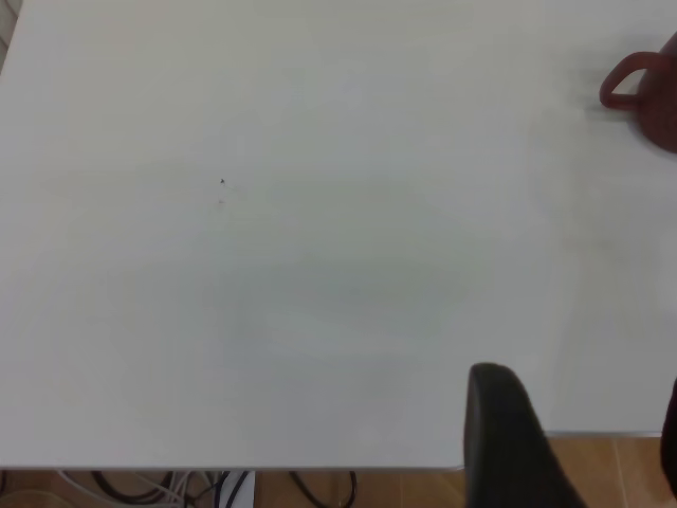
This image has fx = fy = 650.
Operator: Estimate how far from the lens the spot at (197, 103) is. Reply in plain English.
Robot: 58.3 centimetres or so.
Operator: The spot at (572, 107) or the spot at (624, 313), farther from camera? Reply in plain English.
Robot: Farther: the spot at (572, 107)
Operator: Please determine how far apart the spot at (624, 313) and the spot at (659, 146) are. Reply in plain English.
Robot: Approximately 16.1 centimetres.
Operator: Please report the distance between the lens and the spot at (188, 450). Reply in plain English.
Robot: I'd estimate 45.6 centimetres.
Operator: What's the camera's distance to the spot at (659, 146)? Reply in plain English.
Robot: It's roughly 55.6 centimetres from the lens.
Operator: What distance is the spot at (191, 262) from the camera at? Reply in plain English.
Robot: I'd estimate 51.6 centimetres.
Operator: In three-dimensional space, how far apart are the spot at (197, 103) and the spot at (188, 450)? Reply in plain English.
Robot: Just about 30.3 centimetres.
